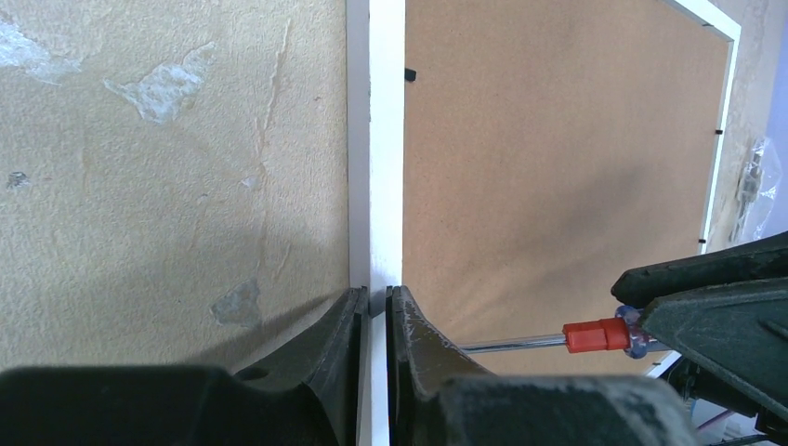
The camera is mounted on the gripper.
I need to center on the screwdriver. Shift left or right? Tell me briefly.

Going by the photo, right.

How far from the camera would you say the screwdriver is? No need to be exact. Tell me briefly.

About 15 cm.

